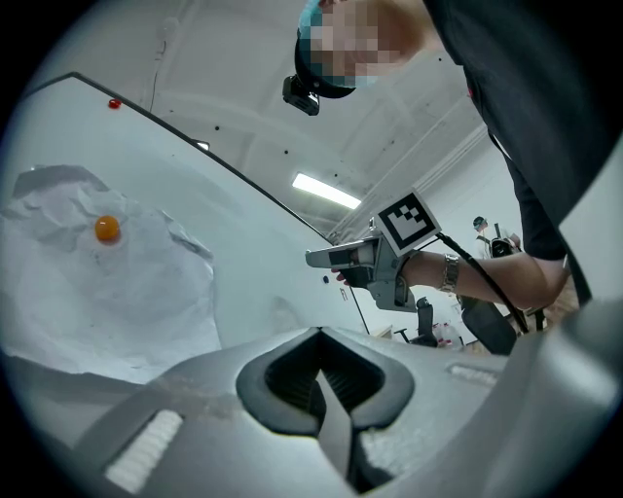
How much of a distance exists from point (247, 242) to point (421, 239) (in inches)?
11.49

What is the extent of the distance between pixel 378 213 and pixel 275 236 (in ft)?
0.927

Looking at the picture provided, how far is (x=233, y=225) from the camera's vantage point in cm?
26.7

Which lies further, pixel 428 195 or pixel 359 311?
pixel 428 195

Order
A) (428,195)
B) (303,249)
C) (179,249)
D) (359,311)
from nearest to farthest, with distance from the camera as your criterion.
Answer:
(179,249)
(303,249)
(359,311)
(428,195)

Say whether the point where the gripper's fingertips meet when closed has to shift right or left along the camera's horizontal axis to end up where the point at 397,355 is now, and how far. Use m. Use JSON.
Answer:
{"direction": "right", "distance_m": 0.033}

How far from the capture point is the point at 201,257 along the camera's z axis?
0.563 feet

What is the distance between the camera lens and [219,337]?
14.9 centimetres

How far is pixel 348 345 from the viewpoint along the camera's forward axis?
0.076 m

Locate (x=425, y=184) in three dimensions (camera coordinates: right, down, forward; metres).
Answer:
(2.125, -1.290, 2.261)

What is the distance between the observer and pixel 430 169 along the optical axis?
2.244 m

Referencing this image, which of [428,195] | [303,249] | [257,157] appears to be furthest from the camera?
[428,195]

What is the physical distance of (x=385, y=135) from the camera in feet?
7.250

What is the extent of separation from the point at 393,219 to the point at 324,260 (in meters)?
0.112

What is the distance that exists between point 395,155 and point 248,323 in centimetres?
377.0

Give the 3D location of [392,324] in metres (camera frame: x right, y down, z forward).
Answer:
(1.673, 1.552, 2.732)

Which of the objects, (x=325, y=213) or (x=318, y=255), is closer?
(x=318, y=255)

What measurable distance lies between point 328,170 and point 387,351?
2997 mm

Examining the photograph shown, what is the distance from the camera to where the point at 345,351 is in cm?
7.6

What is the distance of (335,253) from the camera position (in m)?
0.211

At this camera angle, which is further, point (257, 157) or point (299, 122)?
point (257, 157)

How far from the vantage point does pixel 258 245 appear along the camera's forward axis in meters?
0.306

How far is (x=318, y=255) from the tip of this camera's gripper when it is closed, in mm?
125

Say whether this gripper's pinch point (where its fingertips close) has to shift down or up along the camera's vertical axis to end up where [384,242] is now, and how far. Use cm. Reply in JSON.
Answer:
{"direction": "up", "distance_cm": 6.4}

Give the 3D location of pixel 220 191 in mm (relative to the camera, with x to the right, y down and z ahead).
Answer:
(-204, -133, 276)

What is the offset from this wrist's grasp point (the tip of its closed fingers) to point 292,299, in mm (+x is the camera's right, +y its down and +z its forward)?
(-55, 51, 202)

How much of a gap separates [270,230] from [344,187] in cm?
306.2
